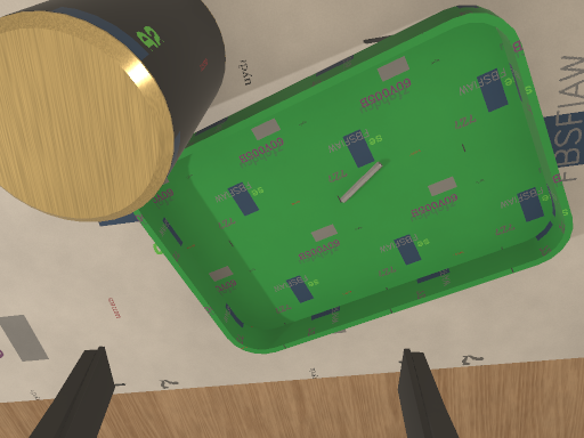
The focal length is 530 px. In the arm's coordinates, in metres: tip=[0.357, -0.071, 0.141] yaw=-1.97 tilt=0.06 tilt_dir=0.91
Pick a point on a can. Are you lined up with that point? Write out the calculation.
Can: at (102, 100)
Going straight down, the gripper lands at: (296, 119)
Error right in the picture ≈ -0.055 m
Error up in the picture ≈ 0.044 m
Picture right, in the arm's axes = (cos(yaw), sin(yaw)) = (cos(-1.97), sin(-1.97)) = (-0.389, -0.921)
Picture up, in the arm's axes = (-sin(yaw), cos(yaw)) = (0.921, -0.389)
Move = error right * picture right + error up * picture up = -0.055 * (-0.389, -0.921) + 0.044 * (0.921, -0.389) = (0.062, 0.034) m
Goal = tip + move = (0.357, -0.071) + (0.062, 0.034) = (0.419, -0.037) m
Length of the move = sqrt(0.062^2 + 0.034^2) = 0.071 m
Lined up (within 0.02 m)? 0.071 >= 0.02, so no
